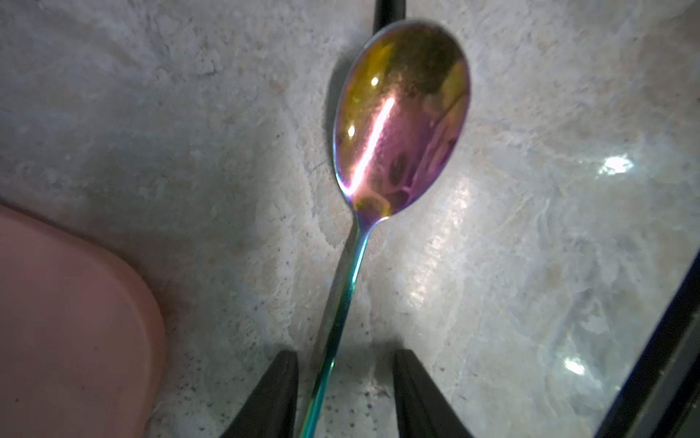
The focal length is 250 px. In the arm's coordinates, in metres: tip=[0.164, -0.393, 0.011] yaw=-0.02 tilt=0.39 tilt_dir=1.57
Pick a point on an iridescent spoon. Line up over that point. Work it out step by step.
Iridescent spoon: at (401, 125)
Spot straight below the gripper: (347, 349)
Error right in the image ≈ 0.018 m
Error up in the image ≈ 0.081 m
Image right, in the arm's axes = (cos(yaw), sin(yaw)) = (cos(-0.02), sin(-0.02)) = (1.000, -0.020)
Image up, in the arm's axes = (-sin(yaw), cos(yaw)) = (0.020, 1.000)
Move = error right × image right + error up × image up = 0.018 × (1.000, -0.020) + 0.081 × (0.020, 1.000) = (0.020, 0.081) m
Target = tip + move = (0.164, -0.393) + (0.020, 0.081) = (0.184, -0.312) m
Length of the move = √(0.020² + 0.081²) = 0.083 m
Lined up already (within 0.02 m)? 0.083 ≥ 0.02, so no
